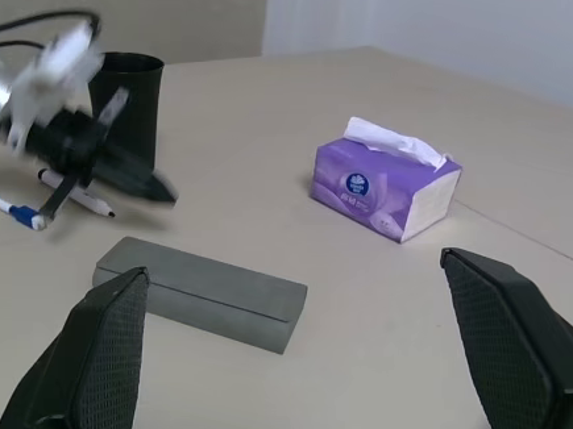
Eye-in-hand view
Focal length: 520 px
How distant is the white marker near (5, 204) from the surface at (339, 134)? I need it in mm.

approx. 456 millimetres

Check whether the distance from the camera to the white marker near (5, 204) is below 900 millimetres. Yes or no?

yes

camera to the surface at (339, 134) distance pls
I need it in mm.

approx. 760 millimetres

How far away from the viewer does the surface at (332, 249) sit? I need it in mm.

approx. 494 millimetres

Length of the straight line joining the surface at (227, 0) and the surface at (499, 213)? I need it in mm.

approx. 998 millimetres

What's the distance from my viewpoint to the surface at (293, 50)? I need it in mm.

approx. 1472 millimetres

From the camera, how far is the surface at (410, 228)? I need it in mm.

approx. 517 millimetres

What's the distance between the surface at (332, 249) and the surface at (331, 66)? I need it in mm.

approx. 703 millimetres

